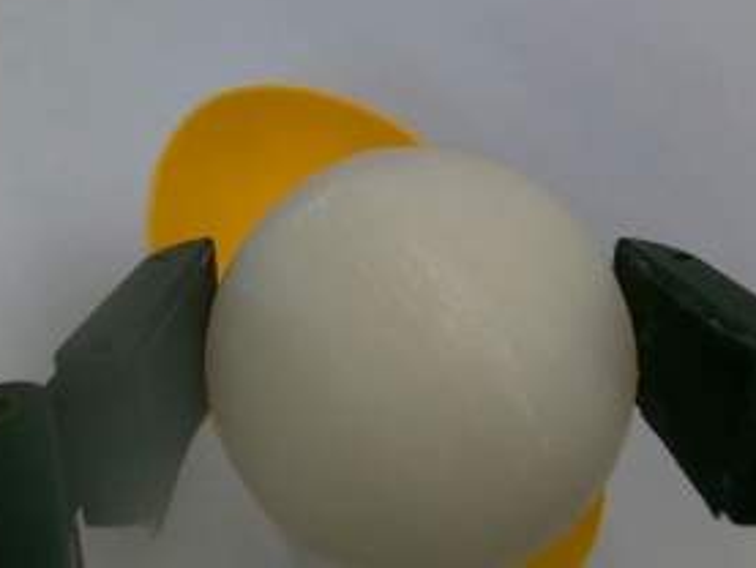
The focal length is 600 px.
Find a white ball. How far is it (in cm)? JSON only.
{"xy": [421, 350], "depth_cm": 7.7}
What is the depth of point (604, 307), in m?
0.09
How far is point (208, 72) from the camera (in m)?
0.21
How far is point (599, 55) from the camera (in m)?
0.21
